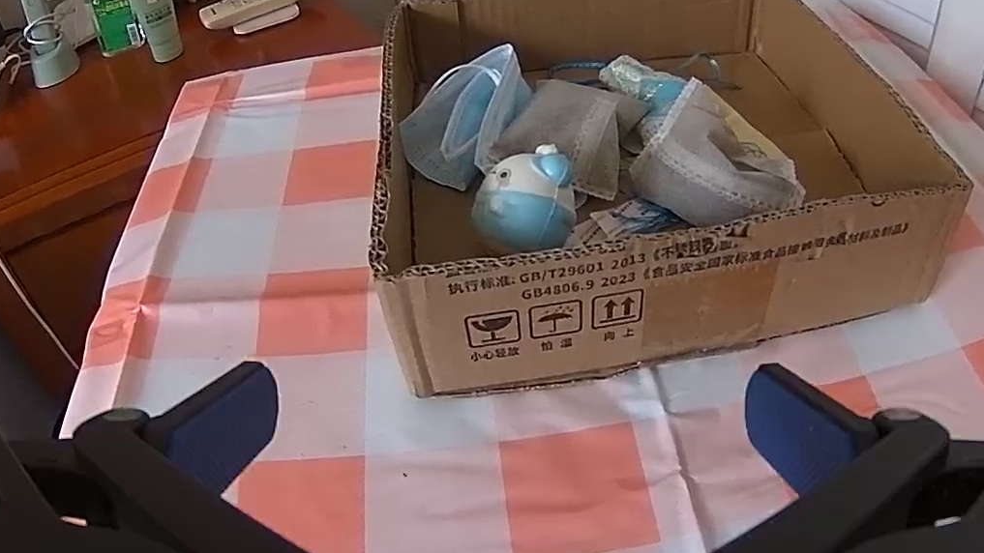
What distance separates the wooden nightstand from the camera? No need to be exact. about 546 millimetres
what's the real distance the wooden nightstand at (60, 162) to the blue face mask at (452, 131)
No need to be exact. about 414 millimetres
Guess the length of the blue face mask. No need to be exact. about 77 millimetres
